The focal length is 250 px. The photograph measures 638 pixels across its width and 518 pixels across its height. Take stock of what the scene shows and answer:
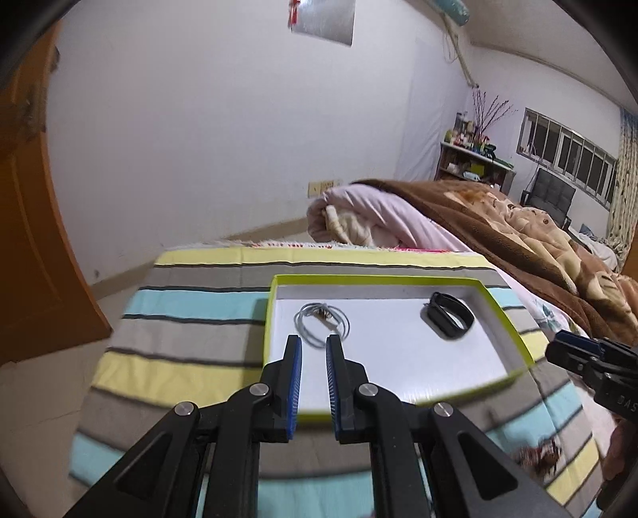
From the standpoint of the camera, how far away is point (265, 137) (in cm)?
104.1

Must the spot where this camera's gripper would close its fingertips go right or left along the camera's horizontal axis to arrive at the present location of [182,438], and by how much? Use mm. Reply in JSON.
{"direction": "left", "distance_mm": 38}

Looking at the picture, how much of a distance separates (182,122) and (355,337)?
107.9cm

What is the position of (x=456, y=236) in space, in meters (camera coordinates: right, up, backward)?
(0.367, 0.110, -0.560)

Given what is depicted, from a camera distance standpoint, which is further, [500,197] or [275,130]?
[500,197]

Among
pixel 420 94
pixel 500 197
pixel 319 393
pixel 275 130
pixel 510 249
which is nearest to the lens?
pixel 319 393

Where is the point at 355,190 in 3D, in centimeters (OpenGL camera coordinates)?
(10.7, 23.9, -63.1)

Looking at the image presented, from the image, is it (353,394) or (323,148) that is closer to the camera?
(353,394)

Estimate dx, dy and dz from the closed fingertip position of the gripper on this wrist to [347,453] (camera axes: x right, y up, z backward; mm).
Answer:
(24, -99, -21)

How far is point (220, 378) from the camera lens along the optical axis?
0.192 metres

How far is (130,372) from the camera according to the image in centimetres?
17.3

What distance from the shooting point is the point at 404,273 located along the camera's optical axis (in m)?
0.343

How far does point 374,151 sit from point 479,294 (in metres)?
1.510

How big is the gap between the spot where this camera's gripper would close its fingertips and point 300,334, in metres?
0.114

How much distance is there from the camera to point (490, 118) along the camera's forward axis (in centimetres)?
163.8

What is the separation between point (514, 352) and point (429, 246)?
34.1 centimetres

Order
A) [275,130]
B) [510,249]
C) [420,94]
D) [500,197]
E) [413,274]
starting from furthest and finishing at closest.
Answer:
[420,94] > [500,197] > [275,130] > [510,249] > [413,274]

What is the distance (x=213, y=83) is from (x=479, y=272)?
45.83 inches

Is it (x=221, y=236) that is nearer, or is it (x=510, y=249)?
(x=510, y=249)

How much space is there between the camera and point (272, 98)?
0.927m

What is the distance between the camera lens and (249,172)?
1.106 meters

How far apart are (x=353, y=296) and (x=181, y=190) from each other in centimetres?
102.3

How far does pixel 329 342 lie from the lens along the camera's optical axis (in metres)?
0.112

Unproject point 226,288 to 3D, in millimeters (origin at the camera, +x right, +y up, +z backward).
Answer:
(-109, -12, -285)

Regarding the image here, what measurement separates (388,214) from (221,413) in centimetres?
57.7

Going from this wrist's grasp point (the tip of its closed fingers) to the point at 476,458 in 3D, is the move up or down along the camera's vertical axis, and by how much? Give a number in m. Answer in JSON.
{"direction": "down", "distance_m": 0.017}

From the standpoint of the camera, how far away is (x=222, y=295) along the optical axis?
27.6 cm
